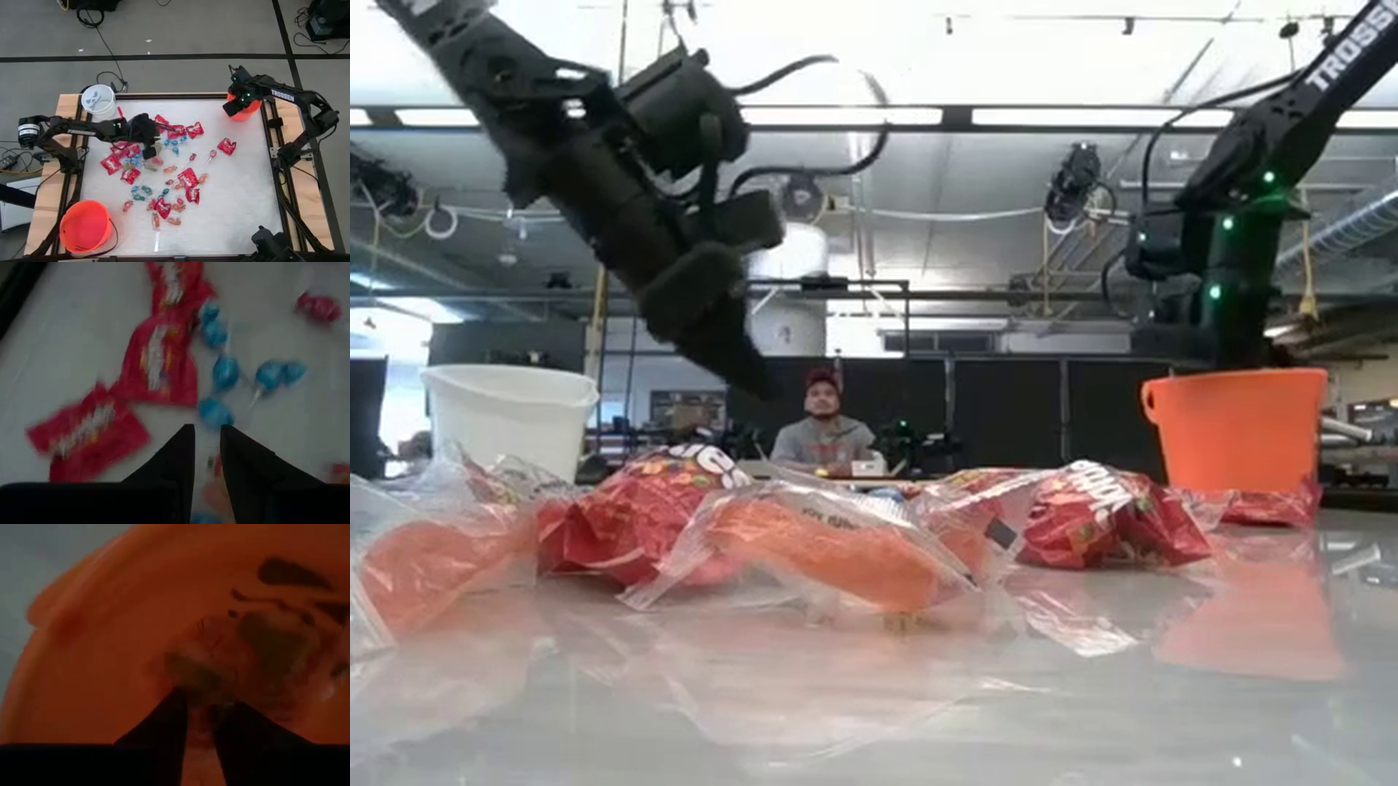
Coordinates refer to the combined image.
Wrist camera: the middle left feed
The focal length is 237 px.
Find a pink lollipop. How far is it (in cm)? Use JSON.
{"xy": [318, 307], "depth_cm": 20.2}
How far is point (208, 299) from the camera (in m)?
0.206
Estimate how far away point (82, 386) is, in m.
0.218
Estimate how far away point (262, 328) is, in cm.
21.6
